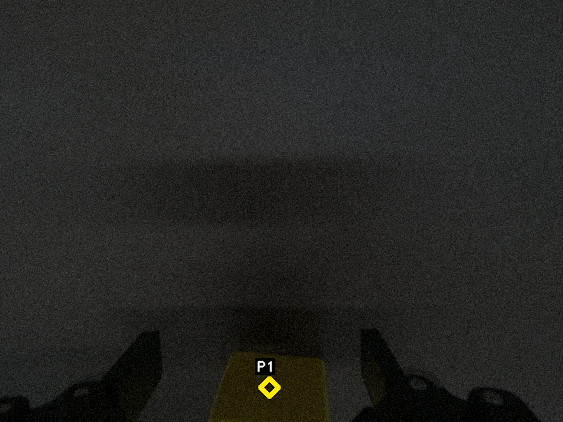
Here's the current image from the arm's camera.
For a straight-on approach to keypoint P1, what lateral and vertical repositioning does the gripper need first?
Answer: right: 0.4 cm and down: 2.2 cm
